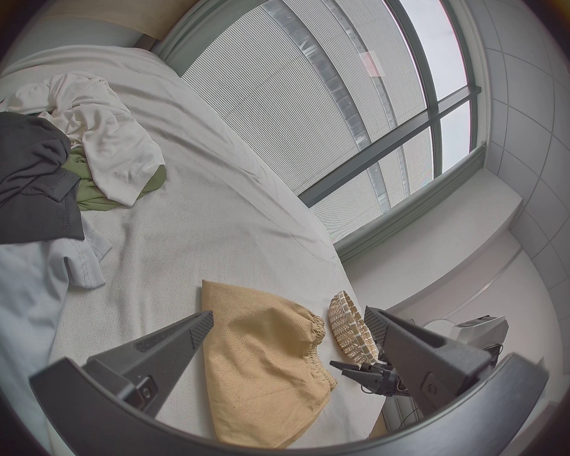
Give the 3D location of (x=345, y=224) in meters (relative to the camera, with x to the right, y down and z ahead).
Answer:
(0.667, -0.039, 1.718)

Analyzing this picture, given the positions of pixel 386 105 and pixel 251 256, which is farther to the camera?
pixel 386 105

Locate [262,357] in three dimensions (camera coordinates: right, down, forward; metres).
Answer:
(-0.031, 0.178, 0.185)

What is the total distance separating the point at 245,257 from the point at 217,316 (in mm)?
176

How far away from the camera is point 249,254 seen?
0.360 m

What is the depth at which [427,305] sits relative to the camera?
4.974ft

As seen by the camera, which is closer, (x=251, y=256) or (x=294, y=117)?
(x=251, y=256)

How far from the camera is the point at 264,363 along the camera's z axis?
182 mm

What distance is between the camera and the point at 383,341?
0.212ft

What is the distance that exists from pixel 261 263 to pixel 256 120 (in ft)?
3.395

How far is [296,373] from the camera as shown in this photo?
0.664 ft

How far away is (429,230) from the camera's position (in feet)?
5.181

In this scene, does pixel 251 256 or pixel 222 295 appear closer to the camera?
pixel 222 295

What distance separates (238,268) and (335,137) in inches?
51.16

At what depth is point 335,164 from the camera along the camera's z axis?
136.8 centimetres

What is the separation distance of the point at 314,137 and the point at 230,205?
1061mm

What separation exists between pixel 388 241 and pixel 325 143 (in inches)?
56.84

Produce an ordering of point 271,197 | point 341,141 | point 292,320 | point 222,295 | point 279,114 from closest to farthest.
1. point 222,295
2. point 292,320
3. point 271,197
4. point 279,114
5. point 341,141

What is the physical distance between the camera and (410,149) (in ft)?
4.085

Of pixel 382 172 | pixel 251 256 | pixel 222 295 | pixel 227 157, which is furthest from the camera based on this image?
pixel 382 172

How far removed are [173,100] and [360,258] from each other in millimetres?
2225

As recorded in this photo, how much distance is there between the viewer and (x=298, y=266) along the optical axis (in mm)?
542

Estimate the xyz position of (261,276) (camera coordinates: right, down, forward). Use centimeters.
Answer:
(-5.2, 10.9, 35.2)
